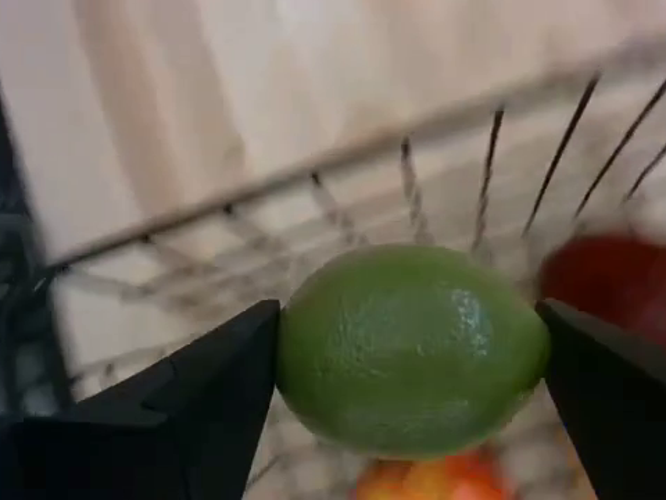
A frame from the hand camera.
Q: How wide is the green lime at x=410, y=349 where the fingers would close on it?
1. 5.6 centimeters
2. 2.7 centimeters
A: 1
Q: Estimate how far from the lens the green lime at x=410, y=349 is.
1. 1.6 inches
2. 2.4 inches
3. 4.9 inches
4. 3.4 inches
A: 4
